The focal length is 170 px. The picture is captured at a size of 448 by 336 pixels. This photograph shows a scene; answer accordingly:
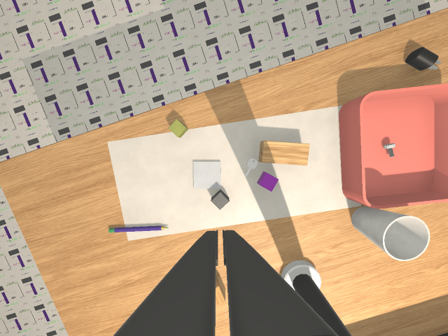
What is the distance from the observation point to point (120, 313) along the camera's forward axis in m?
0.43

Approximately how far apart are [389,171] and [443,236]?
0.715 ft

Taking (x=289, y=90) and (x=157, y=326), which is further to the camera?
(x=289, y=90)

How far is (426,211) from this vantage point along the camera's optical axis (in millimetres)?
411

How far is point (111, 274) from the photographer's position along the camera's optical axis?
423mm

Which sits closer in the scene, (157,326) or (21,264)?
(157,326)

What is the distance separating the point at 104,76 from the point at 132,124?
35.70 inches

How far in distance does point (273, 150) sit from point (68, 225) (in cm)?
51.1

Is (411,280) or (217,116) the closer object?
(217,116)

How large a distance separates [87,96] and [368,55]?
130.7cm

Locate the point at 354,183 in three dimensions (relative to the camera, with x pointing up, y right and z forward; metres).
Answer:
(-0.032, 0.277, 0.364)

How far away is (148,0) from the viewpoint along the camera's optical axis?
38.30 inches

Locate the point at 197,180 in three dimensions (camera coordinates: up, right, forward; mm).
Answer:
(-28, -61, 397)

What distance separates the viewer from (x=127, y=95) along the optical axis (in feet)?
3.34

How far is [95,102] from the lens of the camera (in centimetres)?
102.1

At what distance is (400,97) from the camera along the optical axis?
15.06 inches

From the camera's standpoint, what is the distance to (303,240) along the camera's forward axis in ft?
1.37
